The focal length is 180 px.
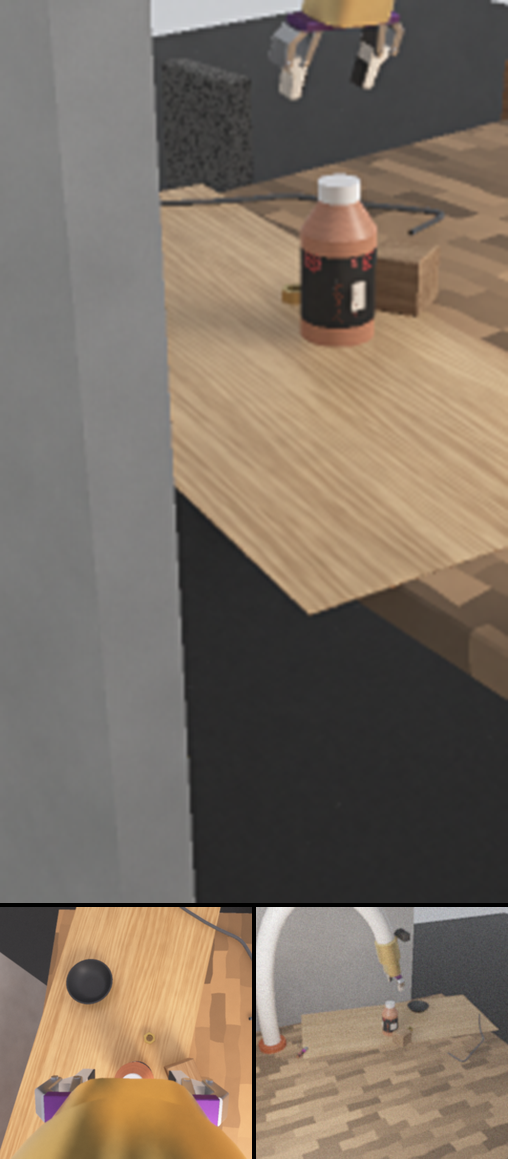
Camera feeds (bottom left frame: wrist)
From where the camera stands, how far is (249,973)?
325mm

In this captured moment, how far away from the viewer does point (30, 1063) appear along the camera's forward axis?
349mm

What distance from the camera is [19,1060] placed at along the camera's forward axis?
763mm

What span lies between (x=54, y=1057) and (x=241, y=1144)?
360mm

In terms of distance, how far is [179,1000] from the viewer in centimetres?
33.3

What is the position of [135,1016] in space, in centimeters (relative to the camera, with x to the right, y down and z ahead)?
(1.8, -3.1, 33.8)

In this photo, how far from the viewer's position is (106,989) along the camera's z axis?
0.340 meters

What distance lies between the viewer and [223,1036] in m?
0.316

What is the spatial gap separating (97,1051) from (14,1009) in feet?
1.798

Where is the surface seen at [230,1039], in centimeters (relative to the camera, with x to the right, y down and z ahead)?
(18.7, 1.2, 31.4)

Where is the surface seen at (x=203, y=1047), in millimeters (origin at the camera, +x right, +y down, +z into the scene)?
(140, 27, 317)

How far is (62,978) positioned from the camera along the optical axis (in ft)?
1.198

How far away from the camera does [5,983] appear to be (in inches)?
25.82

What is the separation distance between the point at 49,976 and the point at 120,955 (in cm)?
15.1

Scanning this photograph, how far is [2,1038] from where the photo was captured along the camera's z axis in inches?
26.17
